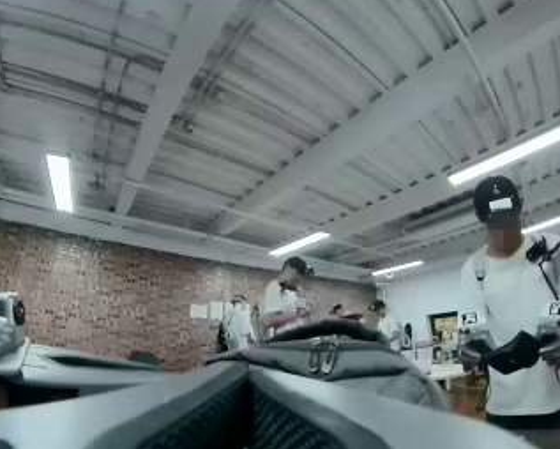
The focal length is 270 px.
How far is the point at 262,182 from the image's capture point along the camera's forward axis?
135.76 inches

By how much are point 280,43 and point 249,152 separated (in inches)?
51.34

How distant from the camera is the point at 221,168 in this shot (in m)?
3.126

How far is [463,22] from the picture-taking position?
1.513 m

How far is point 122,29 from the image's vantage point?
1.435 meters

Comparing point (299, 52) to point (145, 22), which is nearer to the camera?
point (145, 22)

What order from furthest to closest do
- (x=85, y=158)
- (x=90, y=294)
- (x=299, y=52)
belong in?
(x=90, y=294), (x=85, y=158), (x=299, y=52)

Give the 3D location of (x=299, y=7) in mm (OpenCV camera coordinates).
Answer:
(161, -1419, 1495)

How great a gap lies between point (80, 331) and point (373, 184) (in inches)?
180.74

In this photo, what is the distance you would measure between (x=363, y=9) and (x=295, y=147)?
1520mm

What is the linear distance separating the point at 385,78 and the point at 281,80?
0.870 m

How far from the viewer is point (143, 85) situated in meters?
1.922

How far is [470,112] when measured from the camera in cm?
232.4

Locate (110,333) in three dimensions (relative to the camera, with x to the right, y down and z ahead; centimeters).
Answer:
(-245.0, 160.4, 327.0)

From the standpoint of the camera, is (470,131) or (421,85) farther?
(470,131)

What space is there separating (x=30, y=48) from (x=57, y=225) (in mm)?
2611

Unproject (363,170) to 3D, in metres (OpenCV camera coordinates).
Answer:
(1.028, -0.662, 3.239)

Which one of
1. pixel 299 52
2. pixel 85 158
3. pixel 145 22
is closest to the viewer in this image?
pixel 145 22

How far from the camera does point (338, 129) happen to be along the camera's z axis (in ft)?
8.294

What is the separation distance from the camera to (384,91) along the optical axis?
213.9 cm

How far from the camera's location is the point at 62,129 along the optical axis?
2.174 meters

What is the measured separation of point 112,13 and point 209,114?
3.833ft

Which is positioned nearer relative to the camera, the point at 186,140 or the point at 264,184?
the point at 186,140
